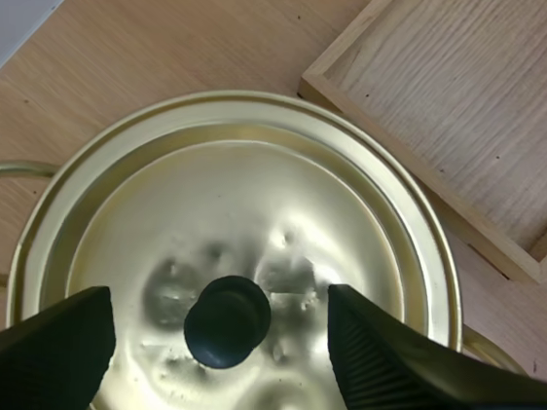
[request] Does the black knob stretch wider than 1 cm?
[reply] Yes
